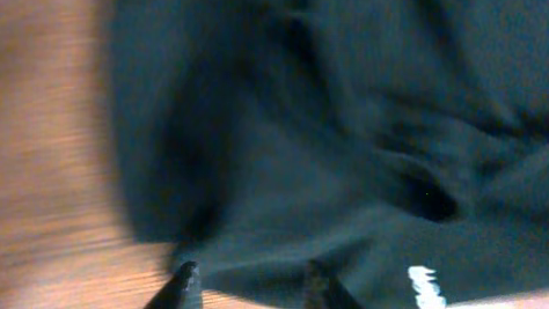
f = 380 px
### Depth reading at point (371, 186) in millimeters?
205 millimeters

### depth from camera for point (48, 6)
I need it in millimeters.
175 millimeters

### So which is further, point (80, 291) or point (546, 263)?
point (546, 263)

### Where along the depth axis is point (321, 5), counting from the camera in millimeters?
198 millimeters

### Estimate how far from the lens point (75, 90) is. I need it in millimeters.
180 millimeters

